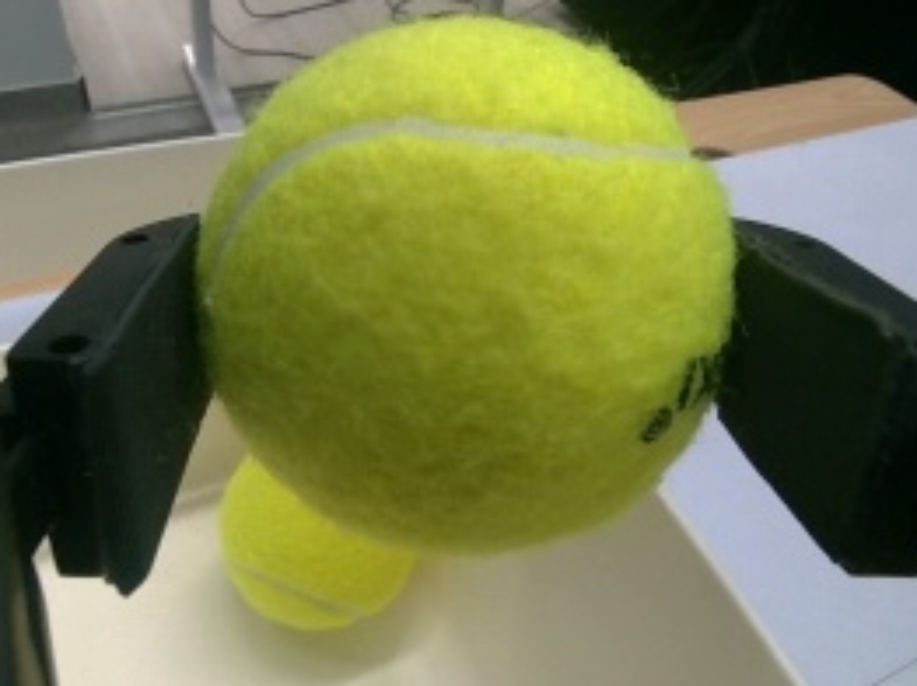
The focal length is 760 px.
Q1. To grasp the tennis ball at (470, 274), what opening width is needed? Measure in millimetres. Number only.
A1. 67

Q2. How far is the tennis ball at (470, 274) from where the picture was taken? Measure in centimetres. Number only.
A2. 8.0

